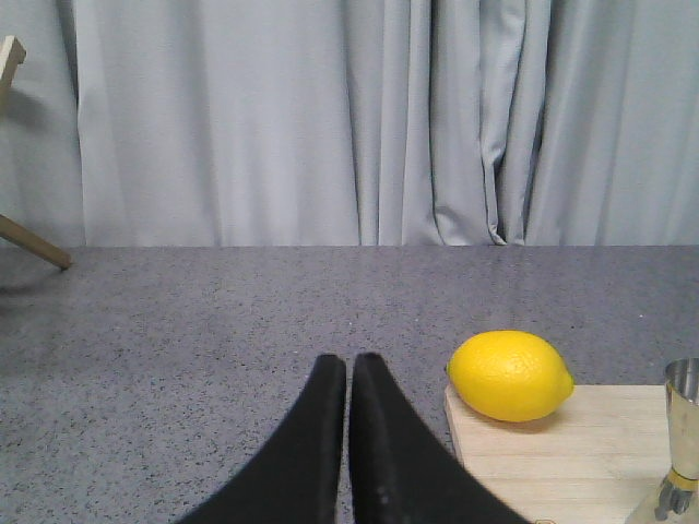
Prompt: What's the along-axis gap between the gripper tips and the jigger? Answer in a sentence.
Response: The axial distance from the jaws to the jigger is 135 millimeters.

Prompt: Using the camera on the wrist, should the hand be nudged up or down to point right at the jigger? Answer in a sentence.
Response: The gripper, to aim squarely at the jigger, must move in the image down.

Prompt: Relative to my fingertips, how far to the side is the jigger? Answer in a sentence.
Response: Laterally, the jigger lies away from the gripper tips by 186 millimeters right.

